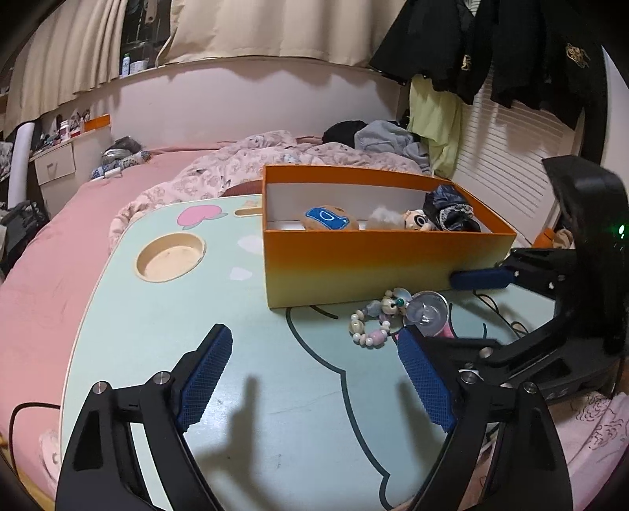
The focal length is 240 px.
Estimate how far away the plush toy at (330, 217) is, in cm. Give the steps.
Actual span: about 5.1 cm
Opposite edges: (302, 217), (354, 218)
Span in the image = sqrt((354 - 302)^2 + (218 - 217)^2) = 52 px
Distance = focal length * actual span / span in the image = 240 * 5.1 / 52 = 23.5 cm
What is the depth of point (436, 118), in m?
0.815
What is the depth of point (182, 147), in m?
1.185
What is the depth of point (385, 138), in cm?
113.0
